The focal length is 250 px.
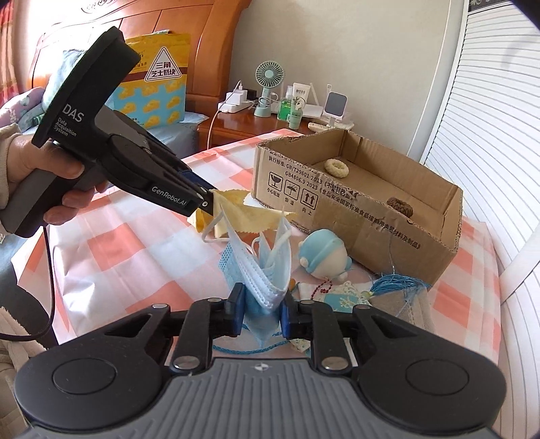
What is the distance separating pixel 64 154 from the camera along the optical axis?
125 millimetres

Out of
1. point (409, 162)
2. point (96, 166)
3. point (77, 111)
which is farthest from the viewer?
point (409, 162)

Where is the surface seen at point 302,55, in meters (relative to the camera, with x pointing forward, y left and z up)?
(0.830, -0.166, 0.711)

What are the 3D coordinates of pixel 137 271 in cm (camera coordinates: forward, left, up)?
(22.5, 12.2, -4.0)

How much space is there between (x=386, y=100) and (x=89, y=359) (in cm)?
111.6

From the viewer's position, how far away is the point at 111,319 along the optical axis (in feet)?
0.593

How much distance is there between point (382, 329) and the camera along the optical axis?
0.075 m

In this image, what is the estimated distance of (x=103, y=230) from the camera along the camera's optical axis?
0.259 metres

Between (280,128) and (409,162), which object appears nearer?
(409,162)

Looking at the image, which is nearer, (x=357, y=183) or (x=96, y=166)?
(x=96, y=166)

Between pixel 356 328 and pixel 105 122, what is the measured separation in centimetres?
19.0

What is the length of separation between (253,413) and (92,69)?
166mm

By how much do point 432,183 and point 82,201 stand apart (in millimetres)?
496

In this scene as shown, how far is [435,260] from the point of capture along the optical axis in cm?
19.4

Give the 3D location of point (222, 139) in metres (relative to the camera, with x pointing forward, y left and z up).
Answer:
(0.720, 0.118, 0.275)

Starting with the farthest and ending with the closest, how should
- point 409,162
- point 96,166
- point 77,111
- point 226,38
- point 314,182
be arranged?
point 226,38
point 409,162
point 314,182
point 96,166
point 77,111

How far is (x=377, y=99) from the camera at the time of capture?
845 millimetres

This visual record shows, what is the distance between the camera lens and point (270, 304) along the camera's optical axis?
11.3cm

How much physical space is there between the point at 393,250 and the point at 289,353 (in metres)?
0.140

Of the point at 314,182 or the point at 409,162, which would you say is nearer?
the point at 314,182

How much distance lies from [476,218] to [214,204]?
0.629m

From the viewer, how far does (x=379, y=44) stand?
2.296 feet

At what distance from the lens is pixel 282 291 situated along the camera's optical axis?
11.4 centimetres
